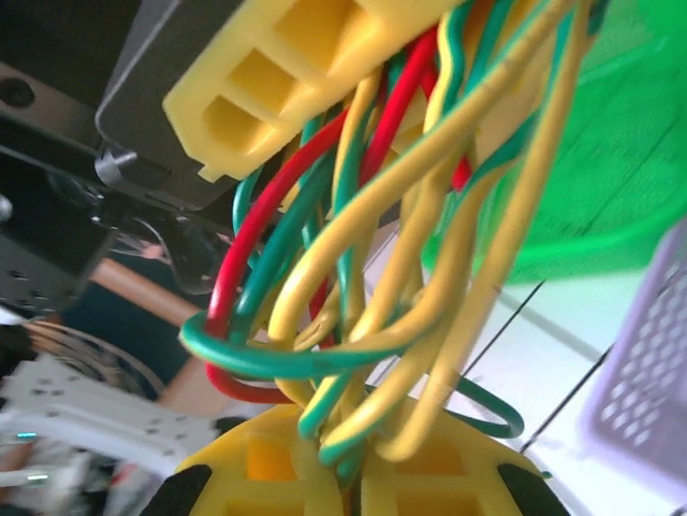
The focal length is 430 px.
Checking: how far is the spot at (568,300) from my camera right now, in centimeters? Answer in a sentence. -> The z-distance from the camera to the spot at (568,300) is 40 cm.
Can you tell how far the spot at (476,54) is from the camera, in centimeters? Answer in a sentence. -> The spot at (476,54) lies at roughly 5 cm from the camera.
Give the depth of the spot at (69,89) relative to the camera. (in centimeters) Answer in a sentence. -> In camera coordinates, the spot at (69,89) has a depth of 9 cm.
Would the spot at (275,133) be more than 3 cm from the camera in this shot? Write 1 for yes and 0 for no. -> 1
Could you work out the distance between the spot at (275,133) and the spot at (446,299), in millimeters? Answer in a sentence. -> Going straight from the spot at (275,133) to the spot at (446,299) covers 38 mm.
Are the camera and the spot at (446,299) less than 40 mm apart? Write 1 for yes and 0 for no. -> 0
